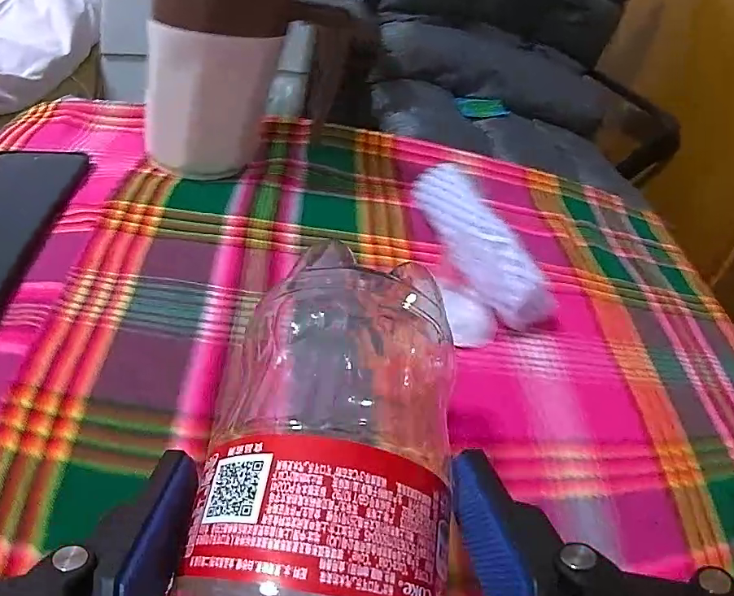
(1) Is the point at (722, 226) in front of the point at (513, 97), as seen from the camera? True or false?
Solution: True.
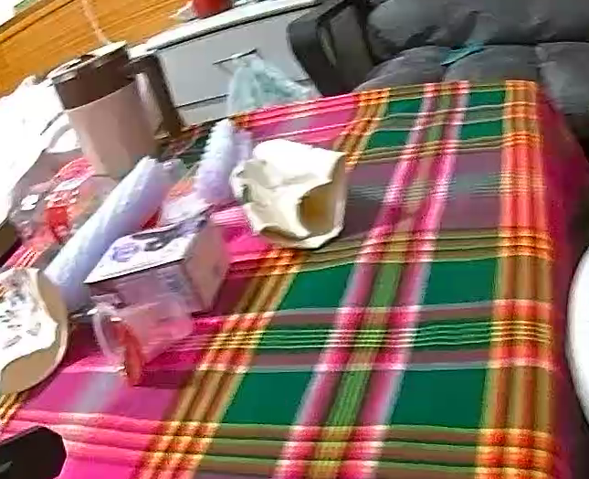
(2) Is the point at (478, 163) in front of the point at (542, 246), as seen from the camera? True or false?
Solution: False.
